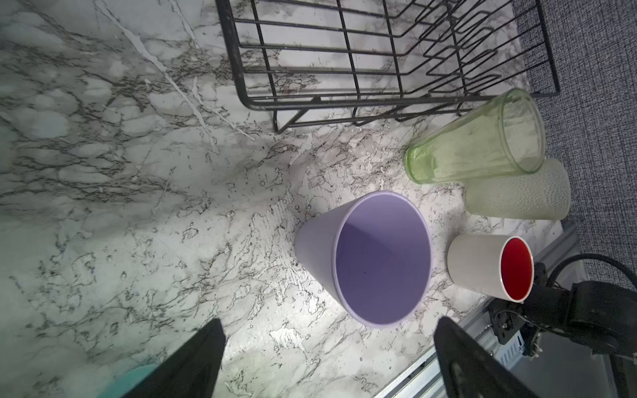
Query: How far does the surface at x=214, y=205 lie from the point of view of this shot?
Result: The depth is 225mm.
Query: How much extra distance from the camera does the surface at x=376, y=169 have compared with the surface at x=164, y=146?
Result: Estimated 105mm.
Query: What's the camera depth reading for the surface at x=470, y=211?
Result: About 391mm from the camera.
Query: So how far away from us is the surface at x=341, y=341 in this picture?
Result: 273mm or so.
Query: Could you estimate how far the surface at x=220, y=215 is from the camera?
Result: Looks like 227mm.
